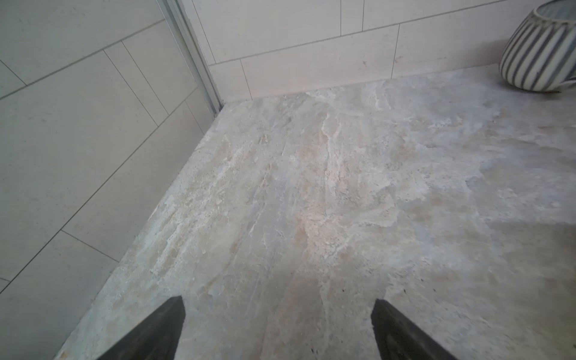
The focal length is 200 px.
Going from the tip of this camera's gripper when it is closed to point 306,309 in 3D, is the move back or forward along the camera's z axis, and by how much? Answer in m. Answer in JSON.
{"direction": "forward", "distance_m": 0.073}

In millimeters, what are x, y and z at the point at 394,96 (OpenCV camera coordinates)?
(190, -140, 343)

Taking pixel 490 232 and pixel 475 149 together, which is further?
pixel 475 149

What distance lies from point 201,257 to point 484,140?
35.5cm

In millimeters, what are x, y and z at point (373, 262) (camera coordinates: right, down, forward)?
(81, 65, 180)

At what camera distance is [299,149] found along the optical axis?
0.308 m

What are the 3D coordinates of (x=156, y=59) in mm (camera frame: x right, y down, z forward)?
(-227, -211, 362)

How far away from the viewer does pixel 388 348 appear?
0.242 ft

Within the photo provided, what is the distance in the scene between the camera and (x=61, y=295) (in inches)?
8.93

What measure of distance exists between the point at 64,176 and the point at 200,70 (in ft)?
1.064

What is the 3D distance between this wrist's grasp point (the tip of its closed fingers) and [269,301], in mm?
96

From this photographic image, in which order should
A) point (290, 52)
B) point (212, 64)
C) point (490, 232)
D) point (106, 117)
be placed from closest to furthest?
point (490, 232), point (106, 117), point (290, 52), point (212, 64)

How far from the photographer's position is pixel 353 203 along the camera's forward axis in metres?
0.224

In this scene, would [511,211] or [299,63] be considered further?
[299,63]

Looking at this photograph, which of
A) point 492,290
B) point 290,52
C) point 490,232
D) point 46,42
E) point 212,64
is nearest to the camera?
point 492,290

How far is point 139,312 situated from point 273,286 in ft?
0.455

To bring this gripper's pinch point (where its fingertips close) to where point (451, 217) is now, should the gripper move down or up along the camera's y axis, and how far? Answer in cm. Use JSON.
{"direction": "up", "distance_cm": 2.2}

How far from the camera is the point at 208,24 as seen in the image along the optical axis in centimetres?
40.5

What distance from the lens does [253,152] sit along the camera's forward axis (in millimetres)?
327

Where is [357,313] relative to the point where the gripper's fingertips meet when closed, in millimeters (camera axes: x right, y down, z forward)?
(59, 45, 64)

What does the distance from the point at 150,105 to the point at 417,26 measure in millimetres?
475

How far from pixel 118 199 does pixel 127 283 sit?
12.3cm

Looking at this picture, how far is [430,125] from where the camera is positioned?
0.277 metres

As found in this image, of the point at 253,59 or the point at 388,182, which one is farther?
the point at 253,59

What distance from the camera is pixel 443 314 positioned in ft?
0.482

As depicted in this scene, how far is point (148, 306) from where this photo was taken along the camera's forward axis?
20.2cm

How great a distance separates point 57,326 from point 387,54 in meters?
0.603
